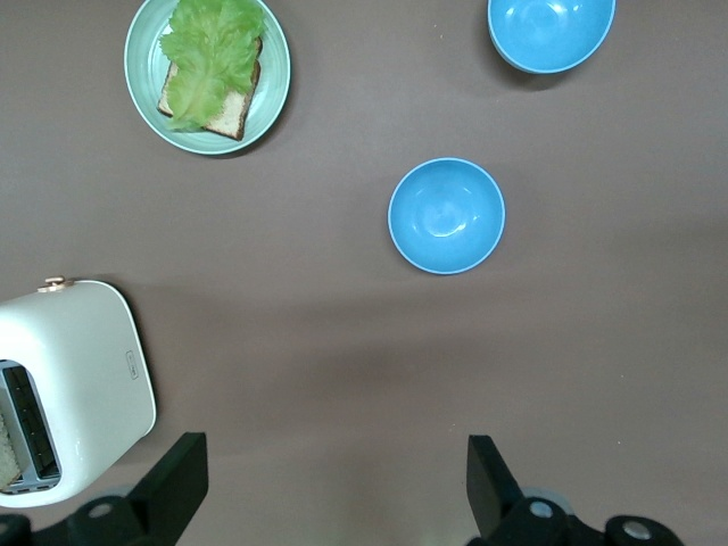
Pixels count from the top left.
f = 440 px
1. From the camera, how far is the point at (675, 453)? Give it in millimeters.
Around 605mm.
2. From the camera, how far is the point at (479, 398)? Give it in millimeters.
Around 600mm.
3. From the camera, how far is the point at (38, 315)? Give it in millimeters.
Around 455mm.
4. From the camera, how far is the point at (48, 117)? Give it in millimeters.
Around 555mm.
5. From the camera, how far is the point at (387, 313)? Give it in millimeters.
Around 584mm.
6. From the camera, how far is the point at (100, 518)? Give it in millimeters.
Around 100mm.
